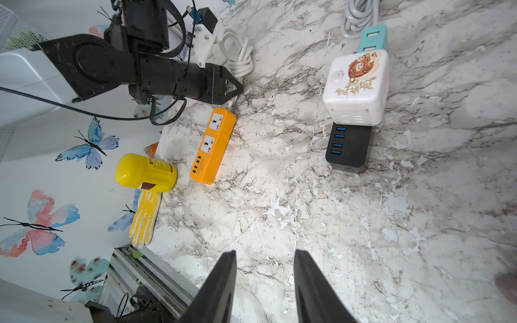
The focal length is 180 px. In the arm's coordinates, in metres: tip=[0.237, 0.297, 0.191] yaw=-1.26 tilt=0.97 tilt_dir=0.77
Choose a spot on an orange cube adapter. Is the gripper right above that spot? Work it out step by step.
Orange cube adapter: at (212, 147)
Spot straight below the gripper: (336, 247)
Error right in the picture ≈ -0.212 m
Error up in the picture ≈ 0.172 m
Picture right, in the arm's axes = (cos(yaw), sin(yaw)) = (cos(-1.26), sin(-1.26)) = (0.306, -0.952)
Picture up, in the arm's axes = (-sin(yaw), cos(yaw)) = (0.952, 0.306)
Move = error right * picture right + error up * picture up = -0.212 * (0.306, -0.952) + 0.172 * (0.952, 0.306) = (0.099, 0.254) m
Goal = tip + move = (0.237, 0.297) + (0.099, 0.254) = (0.336, 0.551) m
Length of the move = sqrt(0.099^2 + 0.254^2) = 0.273 m
Lined up (within 0.02 m)? 0.273 >= 0.02, so no
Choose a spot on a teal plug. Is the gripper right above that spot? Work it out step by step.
Teal plug: at (374, 37)
Spot straight below the gripper: (336, 247)
Error right in the picture ≈ 0.087 m
Error up in the picture ≈ 0.212 m
Picture right, in the arm's axes = (cos(yaw), sin(yaw)) = (cos(-1.26), sin(-1.26)) = (0.306, -0.952)
Picture up, in the arm's axes = (-sin(yaw), cos(yaw)) = (0.952, 0.306)
Move = error right * picture right + error up * picture up = 0.087 * (0.306, -0.952) + 0.212 * (0.952, 0.306) = (0.228, -0.018) m
Goal = tip + move = (0.237, 0.297) + (0.228, -0.018) = (0.465, 0.279) m
Length of the move = sqrt(0.228^2 + (-0.018)^2) = 0.229 m
Lined up (within 0.02 m)? 0.229 >= 0.02, so no
